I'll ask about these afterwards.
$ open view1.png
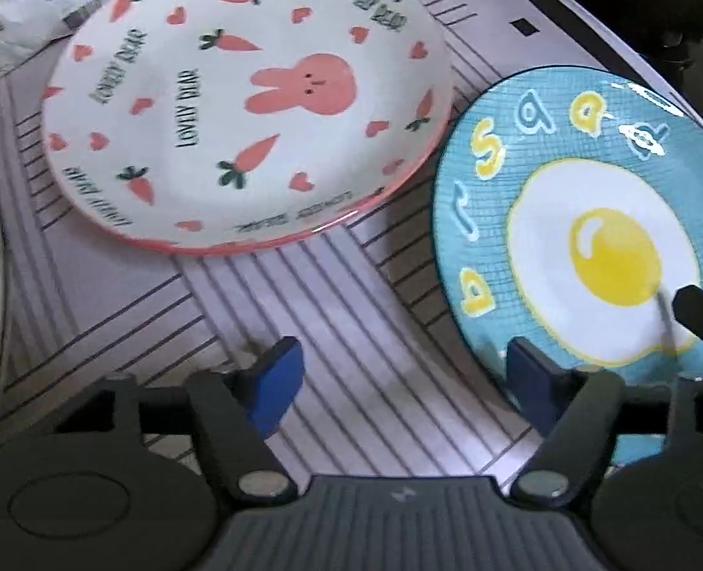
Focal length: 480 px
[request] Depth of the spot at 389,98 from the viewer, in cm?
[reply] 22.1 centimeters
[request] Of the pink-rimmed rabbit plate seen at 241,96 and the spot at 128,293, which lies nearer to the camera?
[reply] The spot at 128,293
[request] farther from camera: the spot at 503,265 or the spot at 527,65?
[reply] The spot at 527,65
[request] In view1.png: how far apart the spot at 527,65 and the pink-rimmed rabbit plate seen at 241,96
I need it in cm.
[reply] 16.5 centimeters
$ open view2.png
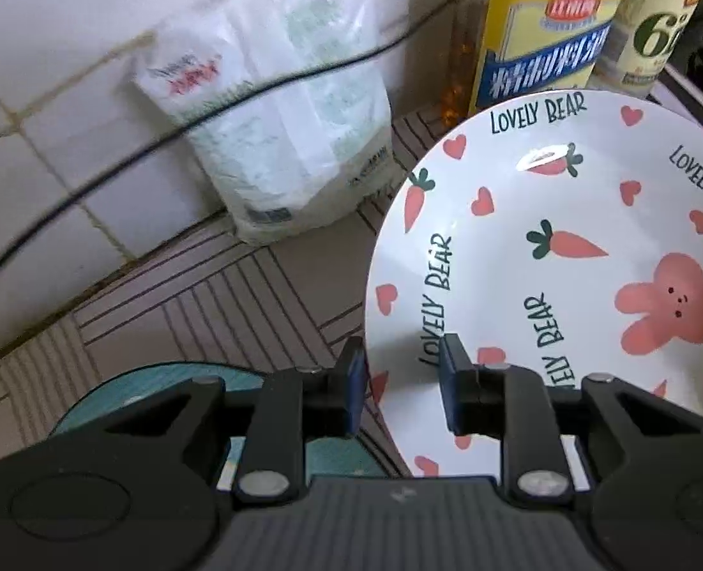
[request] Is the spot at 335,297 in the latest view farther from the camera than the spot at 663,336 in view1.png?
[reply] Yes
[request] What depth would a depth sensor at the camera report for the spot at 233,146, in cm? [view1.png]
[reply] 21.4 centimeters
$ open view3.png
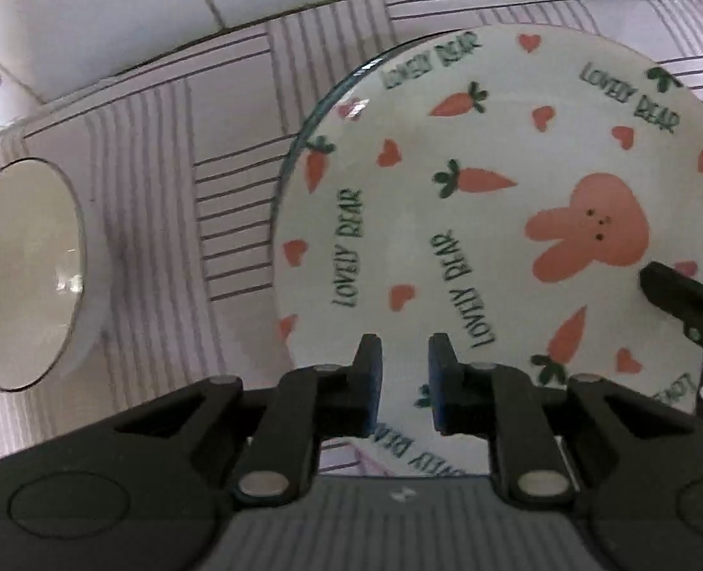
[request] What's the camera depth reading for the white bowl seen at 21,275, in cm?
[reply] 23.5 centimeters
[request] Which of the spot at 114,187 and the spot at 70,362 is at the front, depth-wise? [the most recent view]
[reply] The spot at 70,362
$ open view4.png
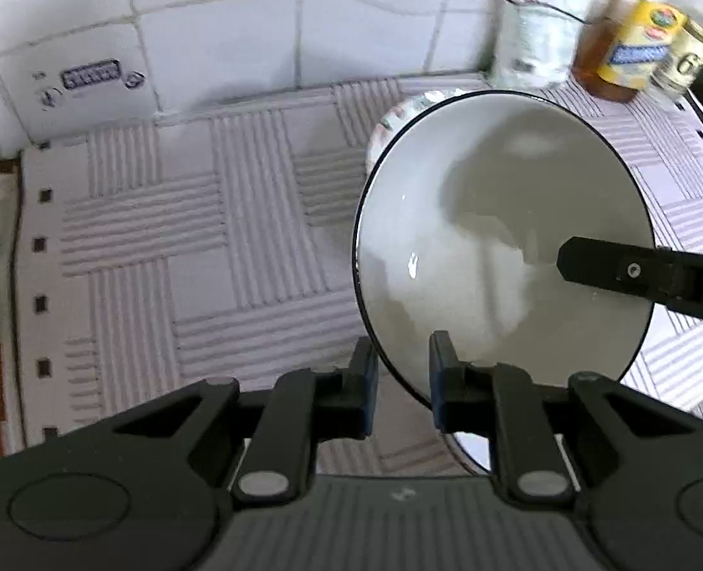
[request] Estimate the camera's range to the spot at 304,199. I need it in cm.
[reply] 41.6 centimeters
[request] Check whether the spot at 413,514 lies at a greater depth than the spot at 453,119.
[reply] No
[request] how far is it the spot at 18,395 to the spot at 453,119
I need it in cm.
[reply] 38.8 centimeters
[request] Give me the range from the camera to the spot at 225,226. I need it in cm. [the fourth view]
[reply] 39.9 centimeters
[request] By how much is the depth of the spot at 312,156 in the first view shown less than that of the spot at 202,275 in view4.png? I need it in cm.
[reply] 16.6 centimeters
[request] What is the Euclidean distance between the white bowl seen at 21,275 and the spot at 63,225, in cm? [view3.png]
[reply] 4.7 centimeters
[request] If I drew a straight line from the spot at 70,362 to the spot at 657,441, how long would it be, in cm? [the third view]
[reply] 23.0 centimeters
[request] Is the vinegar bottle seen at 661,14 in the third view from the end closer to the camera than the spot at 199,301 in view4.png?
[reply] Yes
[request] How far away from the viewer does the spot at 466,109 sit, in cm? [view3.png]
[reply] 18.5 centimeters
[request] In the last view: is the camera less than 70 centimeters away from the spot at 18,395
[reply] Yes
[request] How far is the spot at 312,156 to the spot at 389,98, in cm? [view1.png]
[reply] 4.8 centimeters
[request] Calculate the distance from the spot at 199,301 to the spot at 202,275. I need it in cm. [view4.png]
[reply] 2.2 centimeters
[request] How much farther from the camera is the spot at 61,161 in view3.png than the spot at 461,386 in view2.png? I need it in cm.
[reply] 16.0 centimeters
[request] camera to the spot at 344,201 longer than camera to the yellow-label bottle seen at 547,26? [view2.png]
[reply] Yes
